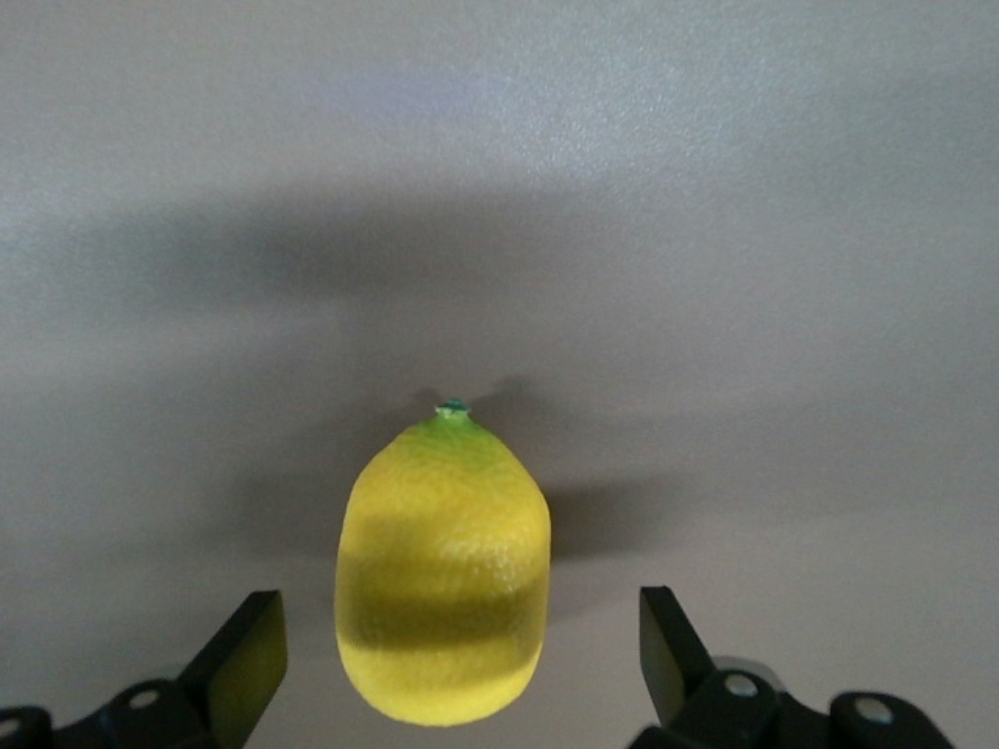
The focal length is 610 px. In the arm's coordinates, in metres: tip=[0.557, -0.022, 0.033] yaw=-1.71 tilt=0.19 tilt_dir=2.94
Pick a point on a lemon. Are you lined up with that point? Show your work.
Lemon: pixel (444, 567)
Spot straight below the gripper: (463, 596)
Gap right in the picture ~ -0.003 m
Gap up in the picture ~ 0.019 m
Picture right, in the arm's axes = (cos(yaw), sin(yaw)) = (cos(-1.71), sin(-1.71)) = (-0.139, -0.990)
Picture up, in the arm's axes = (-sin(yaw), cos(yaw)) = (0.990, -0.139)
Move = gap right * picture right + gap up * picture up = -0.003 * (-0.139, -0.990) + 0.019 * (0.990, -0.139) = (0.019, 0.000) m
New position = tip + move = (0.557, -0.022) + (0.019, 0.000) = (0.576, -0.022) m
Length of the move = sqrt(0.019**2 + 0.000**2) = 0.019 m
Lined up (within 0.02 m)? 0.019 < 0.02, so yes
